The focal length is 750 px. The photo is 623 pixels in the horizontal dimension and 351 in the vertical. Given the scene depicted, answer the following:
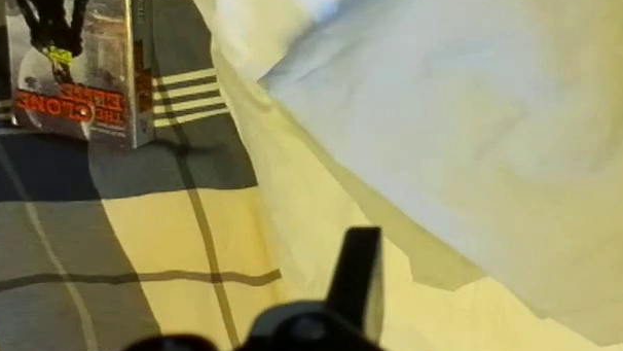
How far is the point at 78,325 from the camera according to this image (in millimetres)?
716

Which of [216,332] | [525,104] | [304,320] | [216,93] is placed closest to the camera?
[304,320]

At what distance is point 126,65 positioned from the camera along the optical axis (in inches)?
23.31

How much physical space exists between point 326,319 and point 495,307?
38.3 centimetres

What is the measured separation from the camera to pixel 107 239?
66.7 centimetres

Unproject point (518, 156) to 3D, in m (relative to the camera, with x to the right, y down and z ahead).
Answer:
(0.118, -0.011, 0.418)

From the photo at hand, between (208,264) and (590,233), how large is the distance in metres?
0.33

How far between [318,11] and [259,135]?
0.298ft

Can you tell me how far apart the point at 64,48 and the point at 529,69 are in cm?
36.6

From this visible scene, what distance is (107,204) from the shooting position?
0.65 meters

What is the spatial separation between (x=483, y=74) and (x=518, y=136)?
0.04 metres

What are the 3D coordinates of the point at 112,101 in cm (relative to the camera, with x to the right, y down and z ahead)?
(-14.8, -5.6, 60.7)

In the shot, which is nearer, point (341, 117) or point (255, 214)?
point (341, 117)

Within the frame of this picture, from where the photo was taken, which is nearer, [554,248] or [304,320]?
[304,320]

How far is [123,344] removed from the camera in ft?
2.32

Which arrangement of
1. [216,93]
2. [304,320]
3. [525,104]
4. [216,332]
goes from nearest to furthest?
[304,320], [525,104], [216,93], [216,332]

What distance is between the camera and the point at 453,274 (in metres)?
0.47

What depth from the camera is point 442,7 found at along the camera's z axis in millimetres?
425

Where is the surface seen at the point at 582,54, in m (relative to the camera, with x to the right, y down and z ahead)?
(0.148, -0.067, 0.398)

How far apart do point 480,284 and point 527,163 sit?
0.322ft

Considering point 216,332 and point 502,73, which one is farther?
point 216,332

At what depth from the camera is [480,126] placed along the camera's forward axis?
0.42 meters

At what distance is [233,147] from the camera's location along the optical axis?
590 mm
